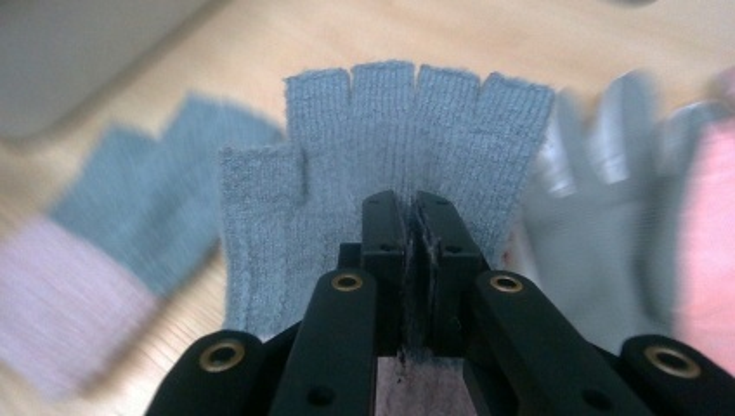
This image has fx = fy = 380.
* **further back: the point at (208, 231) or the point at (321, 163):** the point at (208, 231)
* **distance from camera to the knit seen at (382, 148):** 0.111 m
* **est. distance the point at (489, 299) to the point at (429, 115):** 0.061 m
